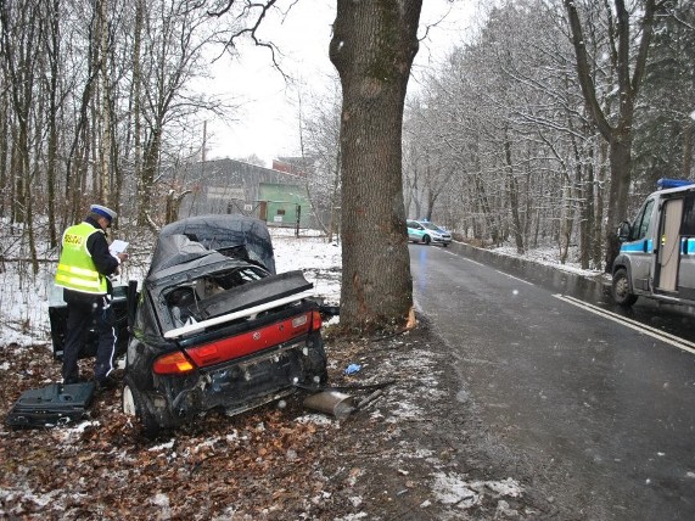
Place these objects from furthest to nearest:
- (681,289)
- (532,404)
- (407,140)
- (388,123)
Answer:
(407,140) > (681,289) > (388,123) > (532,404)

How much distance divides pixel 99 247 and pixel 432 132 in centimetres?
3400

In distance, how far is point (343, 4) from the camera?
7.47 meters

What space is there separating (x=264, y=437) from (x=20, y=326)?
6.50m

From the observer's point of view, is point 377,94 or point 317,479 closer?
point 317,479

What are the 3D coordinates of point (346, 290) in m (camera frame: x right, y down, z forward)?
(-0.02, 0.43, 7.64)

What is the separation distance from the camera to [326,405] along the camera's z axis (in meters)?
4.94

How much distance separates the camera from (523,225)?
3830 centimetres

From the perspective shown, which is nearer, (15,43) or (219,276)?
(219,276)

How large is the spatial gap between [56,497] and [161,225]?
14767 millimetres

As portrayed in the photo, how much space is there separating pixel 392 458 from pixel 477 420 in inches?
40.0

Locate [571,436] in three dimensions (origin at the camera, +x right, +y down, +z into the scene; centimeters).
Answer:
(184, 144, 431)

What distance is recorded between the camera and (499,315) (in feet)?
31.3

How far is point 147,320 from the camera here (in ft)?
16.9

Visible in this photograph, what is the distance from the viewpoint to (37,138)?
12.2 metres

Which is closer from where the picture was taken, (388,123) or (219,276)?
(219,276)

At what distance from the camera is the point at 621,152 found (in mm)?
16938

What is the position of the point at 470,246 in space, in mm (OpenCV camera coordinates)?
(8488, -967, 36457)

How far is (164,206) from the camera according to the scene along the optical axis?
18.2 meters

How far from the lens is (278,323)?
4.96m

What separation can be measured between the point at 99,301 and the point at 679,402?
6.40 m

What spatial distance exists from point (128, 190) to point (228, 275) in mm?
14705

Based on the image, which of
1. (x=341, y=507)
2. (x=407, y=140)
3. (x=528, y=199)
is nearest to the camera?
(x=341, y=507)
